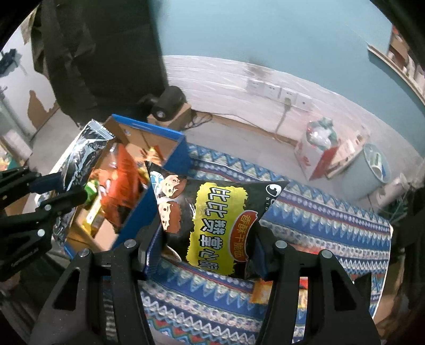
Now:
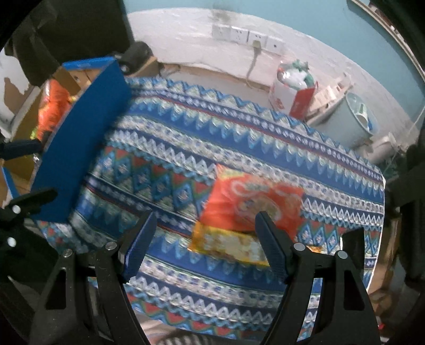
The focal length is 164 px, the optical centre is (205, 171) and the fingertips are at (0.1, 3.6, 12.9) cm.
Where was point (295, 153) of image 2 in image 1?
[325, 223]
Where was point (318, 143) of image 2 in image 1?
[342, 213]
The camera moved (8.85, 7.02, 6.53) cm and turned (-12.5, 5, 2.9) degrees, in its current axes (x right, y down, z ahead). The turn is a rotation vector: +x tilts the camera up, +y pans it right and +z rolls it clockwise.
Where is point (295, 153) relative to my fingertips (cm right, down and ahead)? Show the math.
Same point in image 1: (325, 223)
Lens distortion: too large to triangulate
Estimated depth ≈ 26.0 cm
Right of the camera ≈ 15.9 cm
Down from the camera ≈ -3.2 cm
Offset = (right, down, depth) - fingertips = (15.9, -3.2, 26.0) - (0.1, 3.6, 12.9) = (15.8, -6.8, 13.1) cm
Is that point where the fingertips would close? no
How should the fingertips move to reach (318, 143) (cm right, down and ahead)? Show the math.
Same point in image 1: (342, 213)
Lens distortion: too large to triangulate
Estimated depth ≈ 25.3 cm
Right of the camera ≈ 21.2 cm
Down from the camera ≈ -5.2 cm
Offset = (right, down, depth) - fingertips = (21.2, -5.2, 25.3) - (0.1, 3.6, 12.9) = (21.1, -8.8, 12.4) cm
Is that point where the fingertips would close? no
